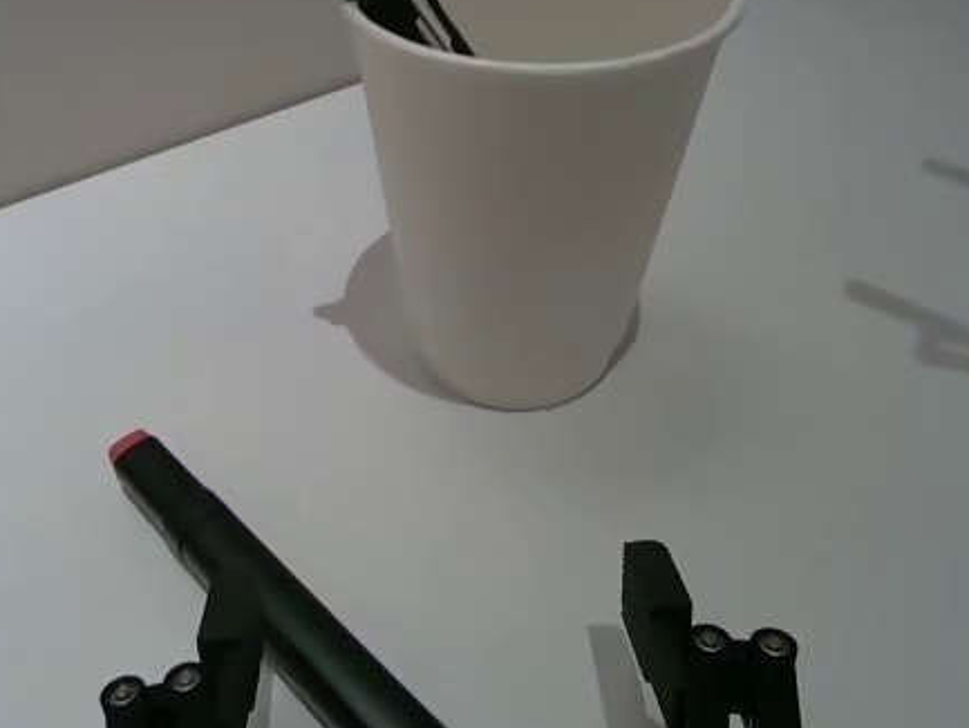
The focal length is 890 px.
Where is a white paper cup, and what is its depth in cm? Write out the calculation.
Position in the image: (538, 196)
Opposite edges: (364, 87), (669, 197)
Span in the image = √((669 − 364)² + (197 − 87)²) = 324 px
Real span ≈ 7.8 cm
Distance = focal length × real span / span in the image = 890 × 7.8 / 324 = 21.4 cm
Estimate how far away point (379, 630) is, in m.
0.198
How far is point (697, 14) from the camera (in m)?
0.207
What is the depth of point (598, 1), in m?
0.232
